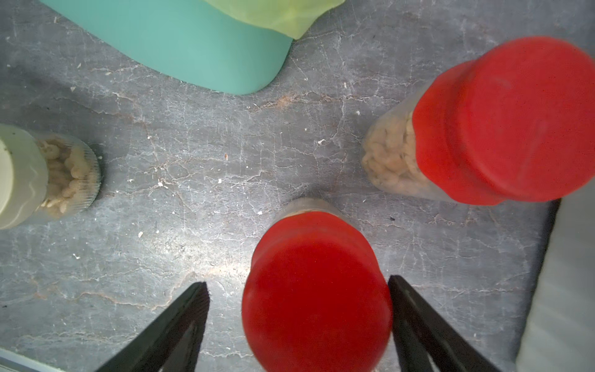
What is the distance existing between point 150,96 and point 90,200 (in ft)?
0.388

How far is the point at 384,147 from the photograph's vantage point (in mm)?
155

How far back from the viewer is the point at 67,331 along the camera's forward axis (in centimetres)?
22.7

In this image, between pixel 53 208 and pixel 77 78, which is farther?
pixel 77 78

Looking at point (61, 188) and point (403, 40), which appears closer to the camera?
point (61, 188)

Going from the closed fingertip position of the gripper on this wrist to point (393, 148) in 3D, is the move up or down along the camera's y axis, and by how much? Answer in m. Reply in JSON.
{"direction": "up", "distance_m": 0.071}

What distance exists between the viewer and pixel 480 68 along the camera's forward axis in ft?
0.292

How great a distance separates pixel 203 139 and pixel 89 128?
0.128 m

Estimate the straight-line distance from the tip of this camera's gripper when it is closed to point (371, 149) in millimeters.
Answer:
130

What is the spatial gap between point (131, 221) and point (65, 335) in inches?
5.47

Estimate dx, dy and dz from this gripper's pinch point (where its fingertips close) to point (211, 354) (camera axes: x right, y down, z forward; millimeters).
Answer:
(-87, 123, 127)

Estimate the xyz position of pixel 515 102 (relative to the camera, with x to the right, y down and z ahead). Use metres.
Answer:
(0.096, -0.031, 0.089)

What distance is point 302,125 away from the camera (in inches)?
8.63

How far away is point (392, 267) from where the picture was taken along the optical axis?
0.217 meters

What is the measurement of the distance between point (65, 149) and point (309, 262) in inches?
9.76

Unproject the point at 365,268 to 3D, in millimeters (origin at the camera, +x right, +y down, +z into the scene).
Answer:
(28, 32, 81)

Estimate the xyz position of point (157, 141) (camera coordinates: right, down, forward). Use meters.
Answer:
(-0.145, -0.039, 0.223)

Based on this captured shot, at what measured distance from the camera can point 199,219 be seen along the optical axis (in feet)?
0.729

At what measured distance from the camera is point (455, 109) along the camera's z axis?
91 millimetres

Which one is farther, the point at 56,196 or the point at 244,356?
the point at 244,356

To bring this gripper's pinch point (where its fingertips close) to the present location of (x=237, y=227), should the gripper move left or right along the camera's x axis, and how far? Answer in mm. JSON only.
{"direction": "left", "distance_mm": 59}

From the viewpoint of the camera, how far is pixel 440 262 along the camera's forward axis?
0.215m

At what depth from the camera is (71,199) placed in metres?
0.192

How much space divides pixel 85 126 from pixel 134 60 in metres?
0.085

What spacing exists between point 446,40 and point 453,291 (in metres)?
0.243
